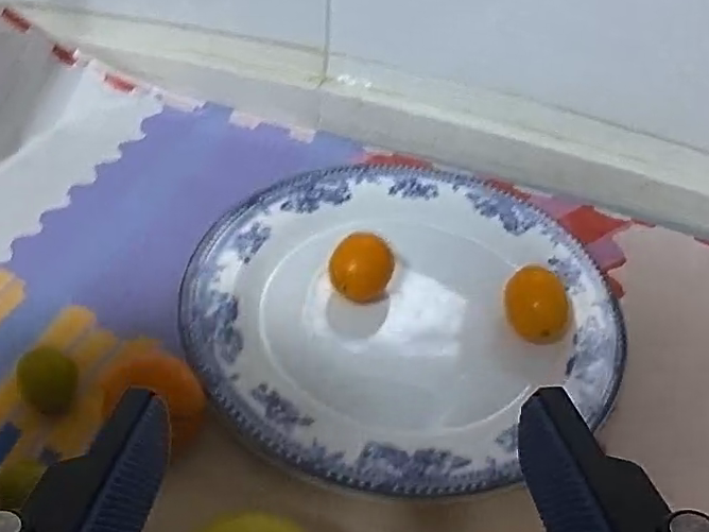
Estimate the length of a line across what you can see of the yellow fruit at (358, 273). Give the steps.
Actual size ≈ 3.4 cm
Opposite edges: (346, 298), (377, 235)
Size in the image = √((377 - 346)² + (298 - 235)²) = 70 px
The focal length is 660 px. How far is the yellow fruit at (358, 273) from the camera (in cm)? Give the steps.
Depth = focal length × actual size / size in the image = 660 × 3.4 / 70 = 32.1 cm
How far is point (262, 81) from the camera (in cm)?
42.9
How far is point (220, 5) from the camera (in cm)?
42.4
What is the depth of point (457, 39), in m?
0.377
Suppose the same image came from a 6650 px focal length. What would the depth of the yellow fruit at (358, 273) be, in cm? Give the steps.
Depth = focal length × actual size / size in the image = 6650 × 3.4 / 70 = 323.0 cm
